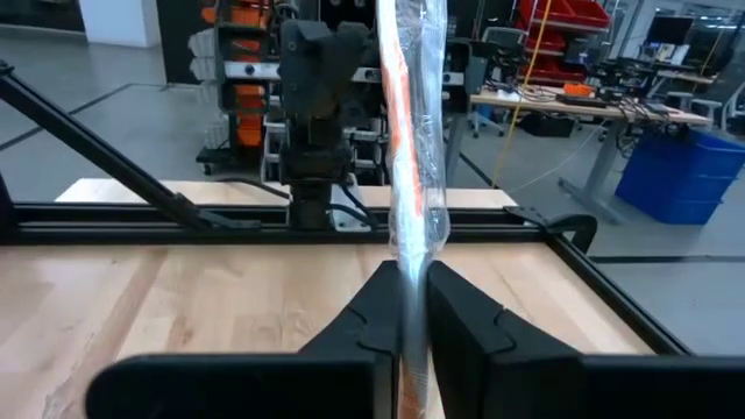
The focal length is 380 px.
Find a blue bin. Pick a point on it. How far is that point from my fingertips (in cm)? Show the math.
Where the fingertips would meet: at (410, 276), depth ~ 10.9 cm
Blue bin: at (681, 172), depth ~ 254.5 cm
Ahead = object depth - fingertip depth = 254.5 - 10.9 = 243.6 cm
Right of the fingertips ~ 208.1 cm
Down from the fingertips ~ -28.4 cm
Total distance = sqrt(ahead**2 + right**2 + down**2) = sqrt(243.6**2 + 208.1**2 + (-28.4)**2) = 321.6 cm
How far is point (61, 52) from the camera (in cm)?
461.9
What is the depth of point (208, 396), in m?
0.036
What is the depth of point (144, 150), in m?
2.612
